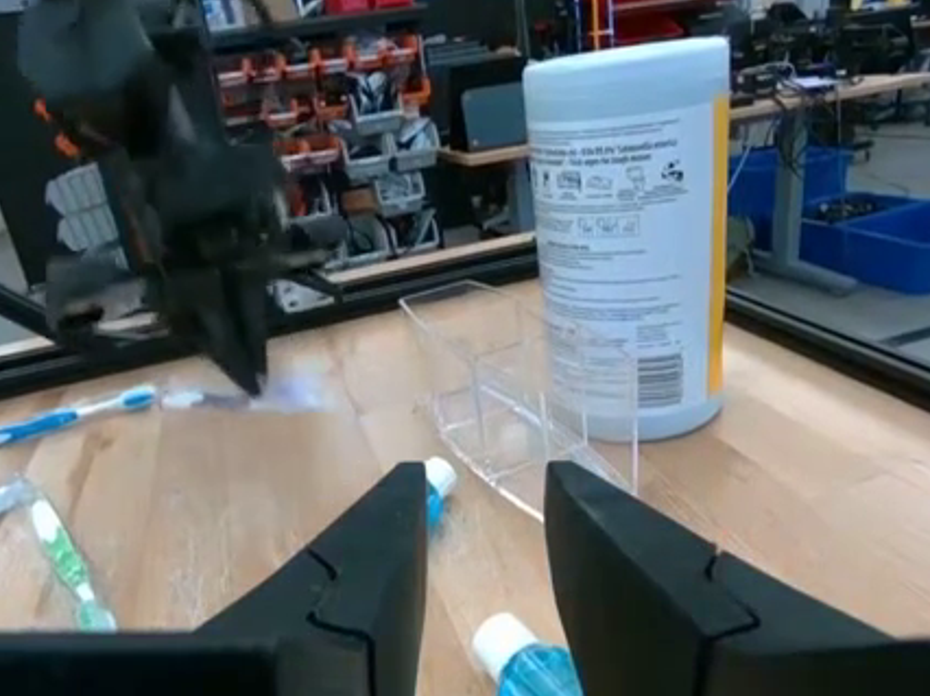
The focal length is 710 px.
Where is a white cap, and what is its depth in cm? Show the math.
Location: (503, 638)
Edge pixels: (480, 663), (519, 622)
Size in pixels = √((519 − 480)² + (663 − 622)²) = 57 px
Real size ≈ 2.2 cm
Distance = focal length × real size / size in pixels = 710 × 2.2 / 57 = 27.4 cm
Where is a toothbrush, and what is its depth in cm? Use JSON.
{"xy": [138, 398], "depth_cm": 57.3}
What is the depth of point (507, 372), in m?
0.534
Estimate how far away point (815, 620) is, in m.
0.060
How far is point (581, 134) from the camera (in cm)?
35.5
